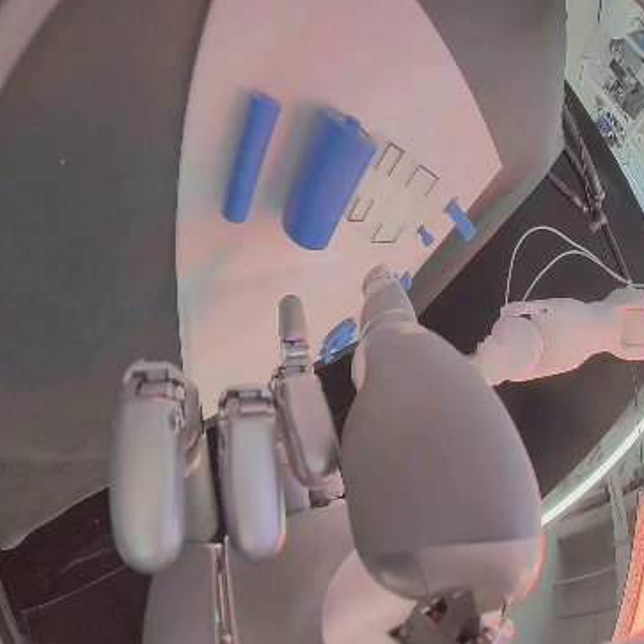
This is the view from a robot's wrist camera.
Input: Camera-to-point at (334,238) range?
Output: 20.2 centimeters from the camera.
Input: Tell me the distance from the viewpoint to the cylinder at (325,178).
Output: The camera is 11.5 centimeters from the cylinder at (325,178).
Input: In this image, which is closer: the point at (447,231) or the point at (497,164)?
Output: The point at (497,164) is in front.
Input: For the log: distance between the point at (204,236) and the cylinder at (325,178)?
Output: I get 7.1 centimeters.
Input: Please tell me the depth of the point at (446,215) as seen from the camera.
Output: Around 29.2 centimeters.
